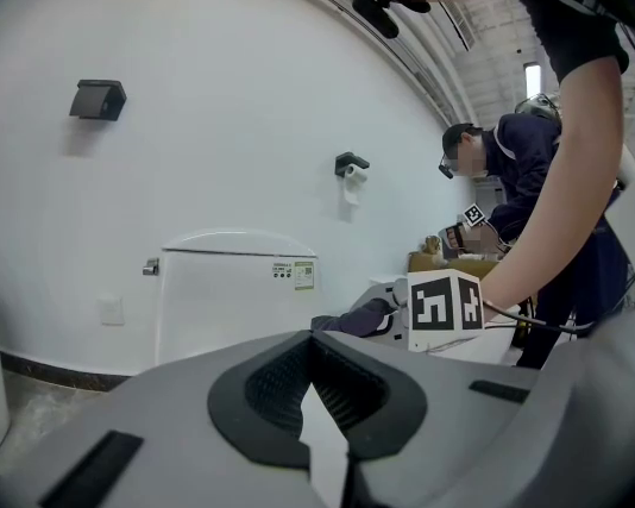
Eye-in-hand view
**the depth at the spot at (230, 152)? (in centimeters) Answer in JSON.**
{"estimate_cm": 57.6}

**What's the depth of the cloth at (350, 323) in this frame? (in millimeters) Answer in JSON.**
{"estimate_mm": 245}

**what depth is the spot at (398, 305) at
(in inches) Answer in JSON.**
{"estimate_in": 8.5}

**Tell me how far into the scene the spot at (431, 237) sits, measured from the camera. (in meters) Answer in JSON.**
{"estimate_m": 1.410}

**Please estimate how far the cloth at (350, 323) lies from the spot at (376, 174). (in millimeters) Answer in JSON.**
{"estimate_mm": 1039}

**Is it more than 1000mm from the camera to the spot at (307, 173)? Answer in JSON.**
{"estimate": false}

